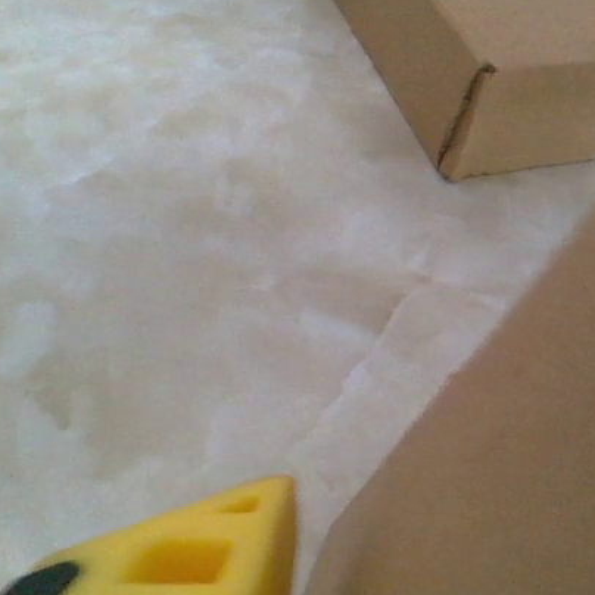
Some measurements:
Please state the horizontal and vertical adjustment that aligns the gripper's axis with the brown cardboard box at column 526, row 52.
The gripper should go 0.059 metres to the right and 0.059 metres up.
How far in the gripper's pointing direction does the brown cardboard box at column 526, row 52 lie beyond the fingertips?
That'd be 0.153 metres.
